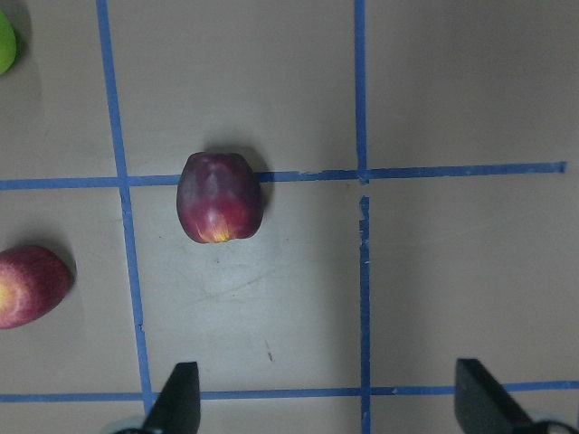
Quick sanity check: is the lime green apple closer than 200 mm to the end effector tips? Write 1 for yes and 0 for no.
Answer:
0
